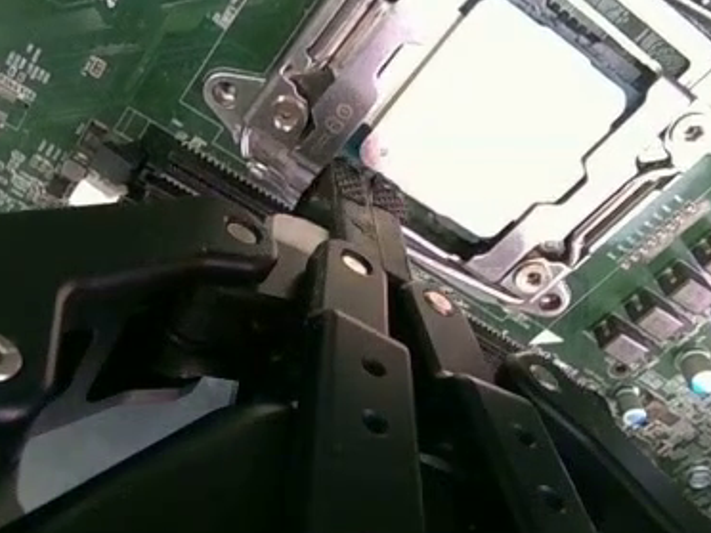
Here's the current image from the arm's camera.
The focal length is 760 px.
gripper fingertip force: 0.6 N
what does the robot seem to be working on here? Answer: it looks like it's working at the cpu socket of a computer motherboard.
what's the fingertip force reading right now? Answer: 0.6 N
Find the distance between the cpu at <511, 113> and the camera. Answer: 0.154 m
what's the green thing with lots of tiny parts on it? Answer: it's a circuit board, which looks like a computer motherboard.
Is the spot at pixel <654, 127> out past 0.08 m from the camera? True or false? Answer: true
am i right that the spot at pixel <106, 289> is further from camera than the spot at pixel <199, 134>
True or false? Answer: false
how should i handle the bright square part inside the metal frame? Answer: hold it gently by its edges and don't press or twist it in the frame.
